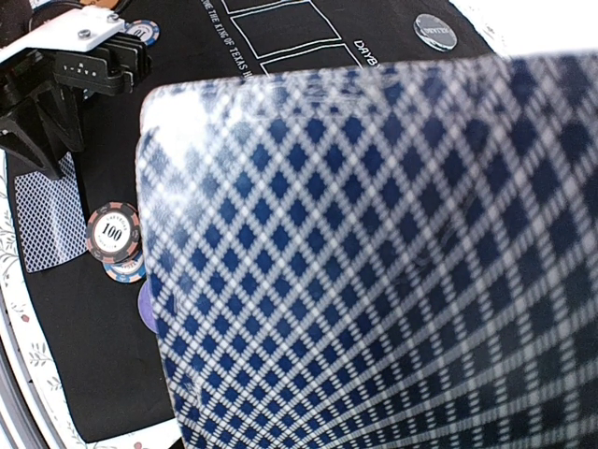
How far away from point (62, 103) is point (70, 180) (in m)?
0.062

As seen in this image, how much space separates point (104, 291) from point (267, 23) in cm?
28.6

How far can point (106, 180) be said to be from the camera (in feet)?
0.701

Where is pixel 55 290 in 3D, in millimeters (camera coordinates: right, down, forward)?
(-182, 50, 185)

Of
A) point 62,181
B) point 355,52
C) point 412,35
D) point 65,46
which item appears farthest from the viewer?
point 412,35

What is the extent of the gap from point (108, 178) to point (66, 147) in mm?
53

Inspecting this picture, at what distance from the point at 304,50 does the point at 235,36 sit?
6.8 centimetres

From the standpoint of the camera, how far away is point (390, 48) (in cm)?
30.4

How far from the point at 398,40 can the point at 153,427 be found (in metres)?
0.435

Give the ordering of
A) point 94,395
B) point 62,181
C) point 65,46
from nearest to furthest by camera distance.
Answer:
point 65,46
point 94,395
point 62,181

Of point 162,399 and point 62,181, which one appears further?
point 62,181

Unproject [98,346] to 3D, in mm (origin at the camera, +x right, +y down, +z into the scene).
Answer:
(-143, 87, 182)

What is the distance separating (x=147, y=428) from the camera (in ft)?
0.580

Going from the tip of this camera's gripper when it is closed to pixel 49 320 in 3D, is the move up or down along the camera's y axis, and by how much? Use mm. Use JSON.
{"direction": "down", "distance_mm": 20}

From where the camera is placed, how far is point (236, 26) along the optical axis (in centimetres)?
27.3

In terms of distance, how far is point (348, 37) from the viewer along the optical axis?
0.968 feet

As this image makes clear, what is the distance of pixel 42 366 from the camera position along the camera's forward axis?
169 mm

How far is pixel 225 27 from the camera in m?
0.270

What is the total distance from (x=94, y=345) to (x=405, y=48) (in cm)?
40.7

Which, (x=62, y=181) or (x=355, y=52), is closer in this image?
(x=62, y=181)

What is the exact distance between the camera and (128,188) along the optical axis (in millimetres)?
216

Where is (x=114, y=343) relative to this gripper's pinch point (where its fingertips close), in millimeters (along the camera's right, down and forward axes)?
(-131, 32, 92)

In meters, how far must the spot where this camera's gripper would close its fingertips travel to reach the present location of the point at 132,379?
0.156

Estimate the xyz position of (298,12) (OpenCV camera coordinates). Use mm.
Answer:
(-2, -226, 292)

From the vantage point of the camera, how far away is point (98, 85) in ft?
0.419

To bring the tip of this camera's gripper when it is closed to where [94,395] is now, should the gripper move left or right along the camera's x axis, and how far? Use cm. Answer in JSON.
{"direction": "left", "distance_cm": 14.7}
